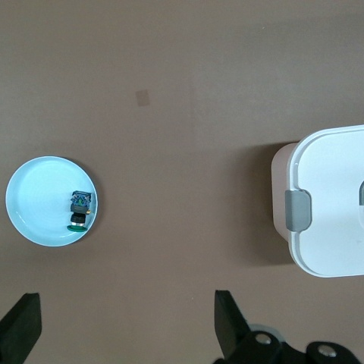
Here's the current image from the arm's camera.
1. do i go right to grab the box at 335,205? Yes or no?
yes
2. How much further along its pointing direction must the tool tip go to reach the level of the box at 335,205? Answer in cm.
28.5
